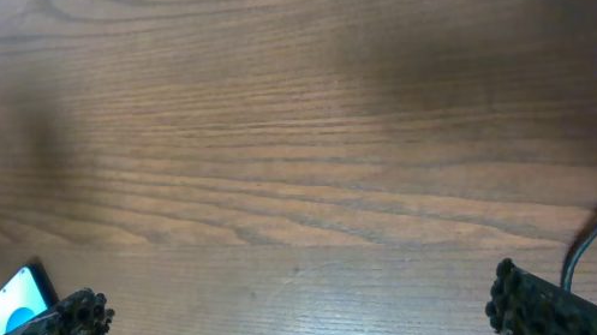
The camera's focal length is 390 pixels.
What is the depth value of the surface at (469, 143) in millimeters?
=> 255 millimeters.
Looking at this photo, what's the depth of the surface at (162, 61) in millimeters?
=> 340 millimeters.
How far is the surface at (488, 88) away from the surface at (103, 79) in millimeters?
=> 323 millimeters.
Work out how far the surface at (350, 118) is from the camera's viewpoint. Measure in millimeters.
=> 281 millimeters.
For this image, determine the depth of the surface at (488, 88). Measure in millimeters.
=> 257 millimeters.
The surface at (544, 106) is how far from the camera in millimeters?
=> 246 millimeters.
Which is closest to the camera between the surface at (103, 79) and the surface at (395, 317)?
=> The surface at (395, 317).
